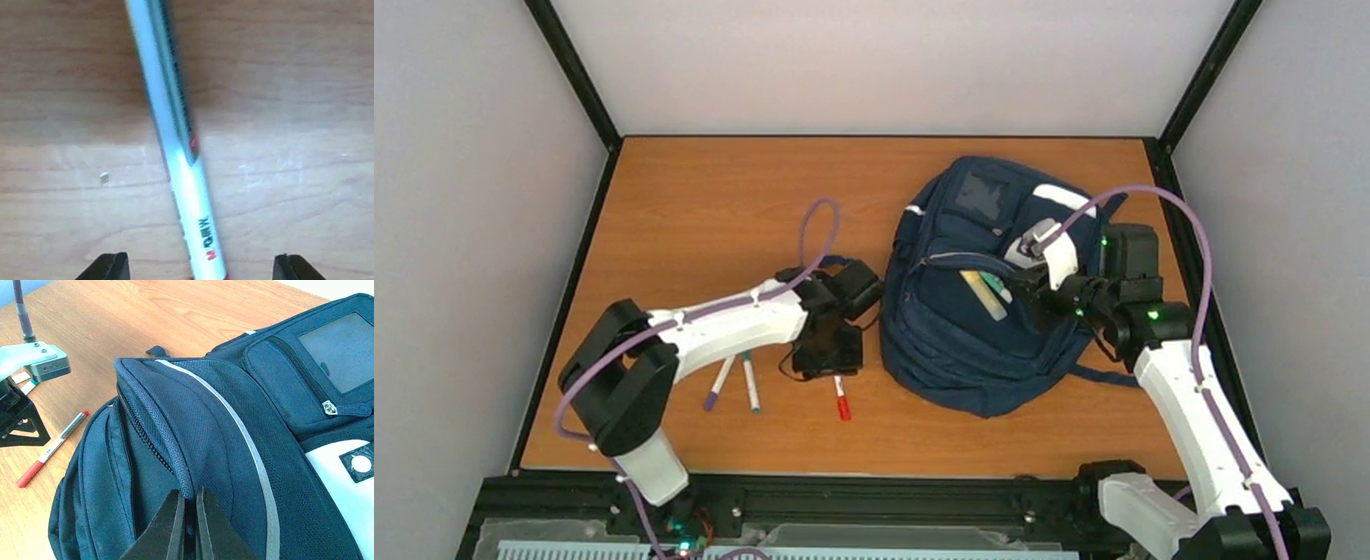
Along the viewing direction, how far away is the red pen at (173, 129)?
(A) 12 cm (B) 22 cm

A

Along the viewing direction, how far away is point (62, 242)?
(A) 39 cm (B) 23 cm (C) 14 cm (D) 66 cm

C

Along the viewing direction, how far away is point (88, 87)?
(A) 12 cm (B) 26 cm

A

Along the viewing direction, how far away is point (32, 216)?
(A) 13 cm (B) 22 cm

A

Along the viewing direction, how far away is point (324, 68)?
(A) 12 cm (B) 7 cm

A

